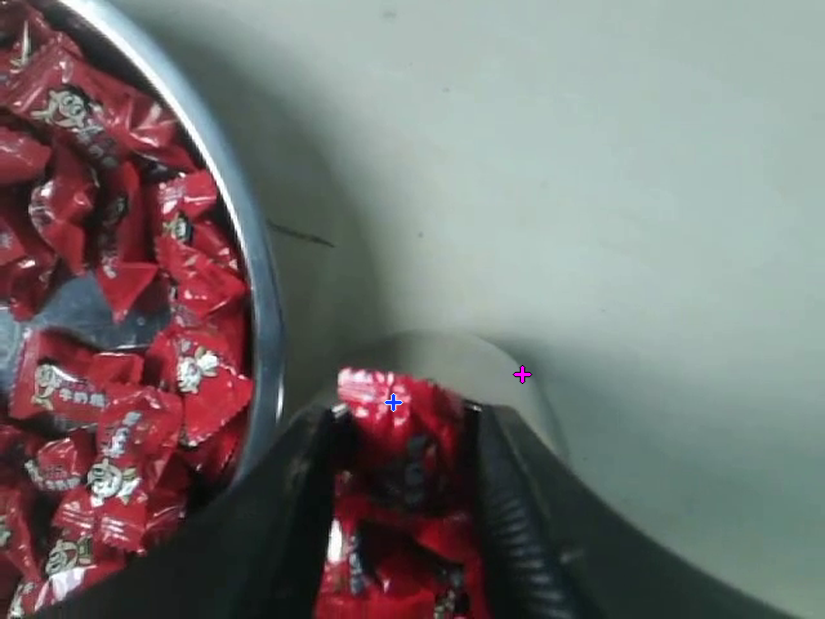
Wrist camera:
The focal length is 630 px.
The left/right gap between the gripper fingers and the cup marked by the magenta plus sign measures 37 millimeters to the right.
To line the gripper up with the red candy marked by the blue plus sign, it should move 3 millimeters to the left and 12 millimeters up.
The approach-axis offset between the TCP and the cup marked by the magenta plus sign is 76 millimeters.
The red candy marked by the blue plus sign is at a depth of 113 millimeters.
